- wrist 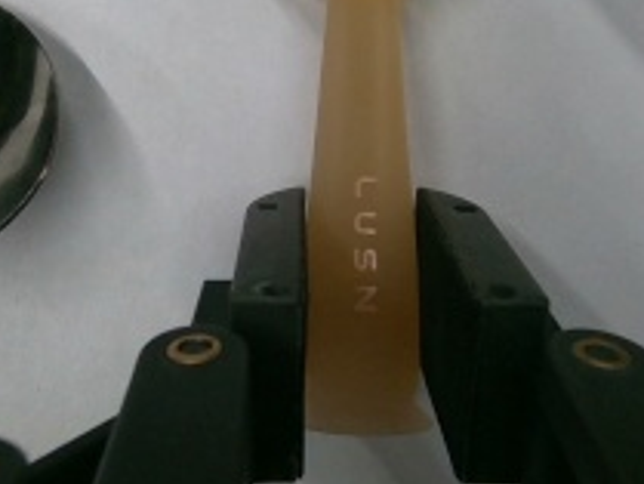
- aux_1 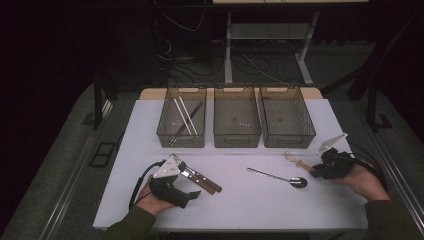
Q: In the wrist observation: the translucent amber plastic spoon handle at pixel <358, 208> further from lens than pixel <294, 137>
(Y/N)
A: N
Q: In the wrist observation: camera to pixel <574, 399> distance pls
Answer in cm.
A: Maybe 6.5 centimetres.
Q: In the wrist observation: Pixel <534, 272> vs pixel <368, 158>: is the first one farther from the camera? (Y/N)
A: Y
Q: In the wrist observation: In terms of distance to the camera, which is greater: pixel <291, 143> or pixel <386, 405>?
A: Pixel <291, 143> is further.
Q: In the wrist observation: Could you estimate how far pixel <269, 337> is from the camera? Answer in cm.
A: Roughly 7.3 centimetres from the viewpoint.
